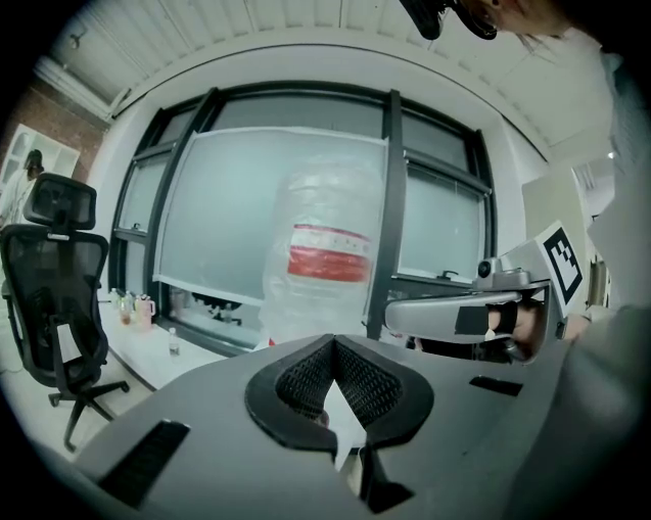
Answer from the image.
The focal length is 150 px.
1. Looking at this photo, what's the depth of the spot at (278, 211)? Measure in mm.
330 millimeters
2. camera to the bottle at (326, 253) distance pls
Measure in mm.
289 millimeters
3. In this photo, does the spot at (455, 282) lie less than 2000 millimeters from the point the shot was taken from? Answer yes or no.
yes
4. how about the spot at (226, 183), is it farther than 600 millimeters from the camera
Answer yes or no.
yes
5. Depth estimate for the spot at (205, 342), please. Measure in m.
0.848 meters
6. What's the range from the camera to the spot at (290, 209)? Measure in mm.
303 millimeters
